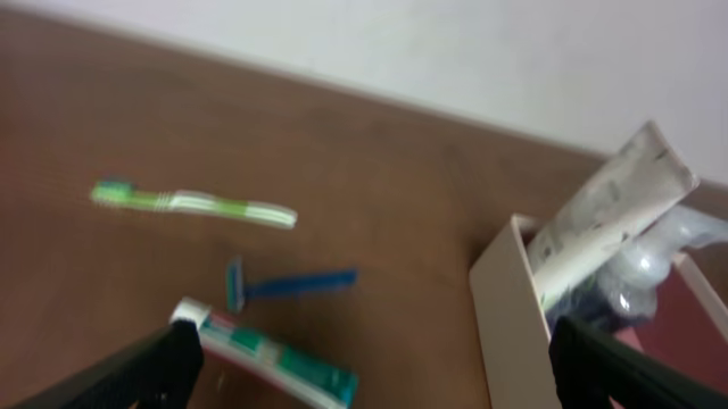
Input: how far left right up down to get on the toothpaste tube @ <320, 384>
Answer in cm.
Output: 3.5 left, then 17.1 down
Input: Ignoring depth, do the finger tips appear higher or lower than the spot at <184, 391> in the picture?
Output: higher
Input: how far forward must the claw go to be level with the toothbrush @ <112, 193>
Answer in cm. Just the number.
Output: 24.5
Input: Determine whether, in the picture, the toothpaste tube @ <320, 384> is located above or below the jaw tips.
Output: below
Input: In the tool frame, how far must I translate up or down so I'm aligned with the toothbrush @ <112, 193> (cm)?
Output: 7.1 down
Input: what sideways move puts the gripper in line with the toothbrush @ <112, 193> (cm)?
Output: 24.2 left
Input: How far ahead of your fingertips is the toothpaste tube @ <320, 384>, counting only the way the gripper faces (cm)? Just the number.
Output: 11.8
